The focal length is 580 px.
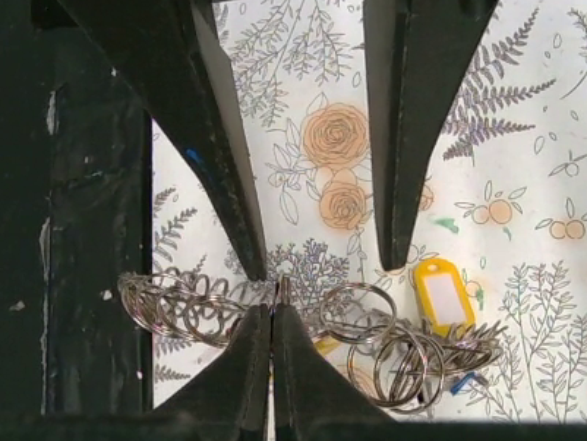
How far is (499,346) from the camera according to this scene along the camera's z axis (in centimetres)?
28.5

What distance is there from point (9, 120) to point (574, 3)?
13.95 inches

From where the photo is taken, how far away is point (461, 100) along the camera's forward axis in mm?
320

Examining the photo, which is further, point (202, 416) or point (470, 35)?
point (470, 35)

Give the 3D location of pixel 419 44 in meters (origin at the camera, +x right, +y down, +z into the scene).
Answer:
(0.023, -0.032, 0.108)

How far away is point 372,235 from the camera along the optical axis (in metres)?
0.313

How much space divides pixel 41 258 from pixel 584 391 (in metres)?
0.313

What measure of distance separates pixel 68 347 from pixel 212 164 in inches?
10.06

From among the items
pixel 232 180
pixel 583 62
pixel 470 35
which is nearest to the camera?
pixel 470 35

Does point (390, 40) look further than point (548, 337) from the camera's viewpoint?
No

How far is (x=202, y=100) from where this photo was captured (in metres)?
0.115

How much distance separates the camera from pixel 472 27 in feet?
0.347

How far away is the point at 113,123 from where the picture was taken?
0.368 metres

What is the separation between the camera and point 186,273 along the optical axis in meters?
0.328

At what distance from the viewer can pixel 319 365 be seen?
10.0 centimetres

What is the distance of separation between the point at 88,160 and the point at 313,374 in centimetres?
30.8

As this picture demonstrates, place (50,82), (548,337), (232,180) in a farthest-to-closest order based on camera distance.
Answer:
(50,82)
(548,337)
(232,180)

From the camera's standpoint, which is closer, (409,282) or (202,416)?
(202,416)

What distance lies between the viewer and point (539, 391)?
276 millimetres

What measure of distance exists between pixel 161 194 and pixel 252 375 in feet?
0.869

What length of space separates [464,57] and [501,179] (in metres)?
0.208

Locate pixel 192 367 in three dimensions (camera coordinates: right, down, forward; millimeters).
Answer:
(-57, 82, 317)

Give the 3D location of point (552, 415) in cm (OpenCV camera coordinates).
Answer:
(12.4, 9.3, 27.3)
